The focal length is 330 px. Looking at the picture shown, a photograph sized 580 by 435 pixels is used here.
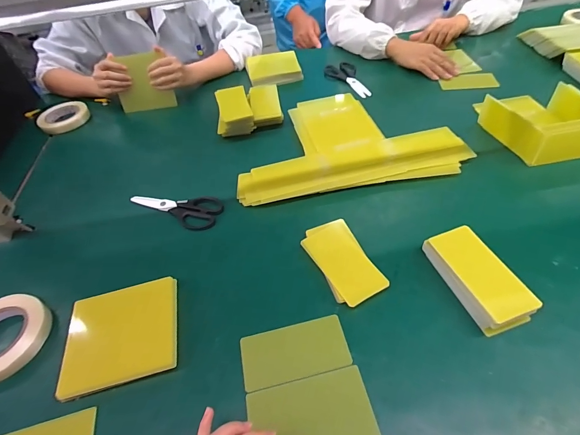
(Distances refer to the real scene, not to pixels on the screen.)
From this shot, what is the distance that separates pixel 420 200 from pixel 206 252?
382 mm

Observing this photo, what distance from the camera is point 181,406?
39.7 centimetres

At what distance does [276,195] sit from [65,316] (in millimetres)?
371

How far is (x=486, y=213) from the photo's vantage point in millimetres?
539

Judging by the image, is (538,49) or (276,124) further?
(538,49)

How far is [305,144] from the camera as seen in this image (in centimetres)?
67.3

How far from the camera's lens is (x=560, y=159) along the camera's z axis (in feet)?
1.93

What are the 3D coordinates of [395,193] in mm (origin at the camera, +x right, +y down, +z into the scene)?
(196, -45, 598)

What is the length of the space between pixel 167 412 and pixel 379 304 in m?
0.30

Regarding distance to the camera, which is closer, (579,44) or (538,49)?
(579,44)

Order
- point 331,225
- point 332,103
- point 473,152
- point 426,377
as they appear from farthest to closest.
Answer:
point 332,103, point 473,152, point 331,225, point 426,377

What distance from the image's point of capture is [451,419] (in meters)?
0.36

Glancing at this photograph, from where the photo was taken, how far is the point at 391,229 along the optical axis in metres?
0.55

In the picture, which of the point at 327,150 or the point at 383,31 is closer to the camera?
the point at 327,150

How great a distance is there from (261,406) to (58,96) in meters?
1.01

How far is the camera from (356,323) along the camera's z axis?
441 mm

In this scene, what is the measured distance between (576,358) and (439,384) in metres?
0.17

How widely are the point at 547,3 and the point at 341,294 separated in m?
1.24

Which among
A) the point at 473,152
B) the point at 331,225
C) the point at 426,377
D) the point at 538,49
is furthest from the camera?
the point at 538,49

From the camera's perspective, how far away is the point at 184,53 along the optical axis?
1007 mm

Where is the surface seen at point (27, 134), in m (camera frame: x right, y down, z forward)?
(-0.685, -0.217, 0.874)

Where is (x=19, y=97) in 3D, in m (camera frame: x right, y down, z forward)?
(-0.675, -0.301, 0.837)

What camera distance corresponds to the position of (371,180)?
610 mm
